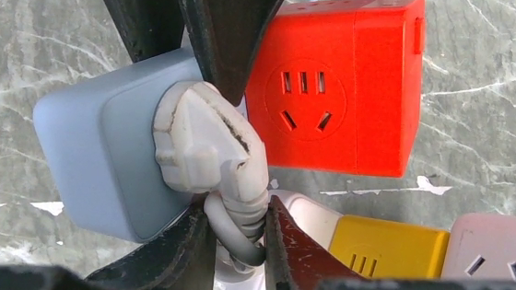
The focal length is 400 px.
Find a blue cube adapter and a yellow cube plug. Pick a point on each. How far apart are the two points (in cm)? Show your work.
Blue cube adapter: pixel (93, 116), depth ≈ 9.3 cm
Yellow cube plug: pixel (389, 249), depth ≈ 17.0 cm
Gap in the image plane ≈ 10.7 cm
Depth gap = 17.0 - 9.3 = 7.7 cm
Distance = sqrt(gap in the image plane^2 + depth gap^2) = sqrt(10.7^2 + 7.7^2) = 13.2 cm
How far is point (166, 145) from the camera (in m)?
0.110
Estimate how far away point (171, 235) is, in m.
0.102
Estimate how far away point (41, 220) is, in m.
0.283
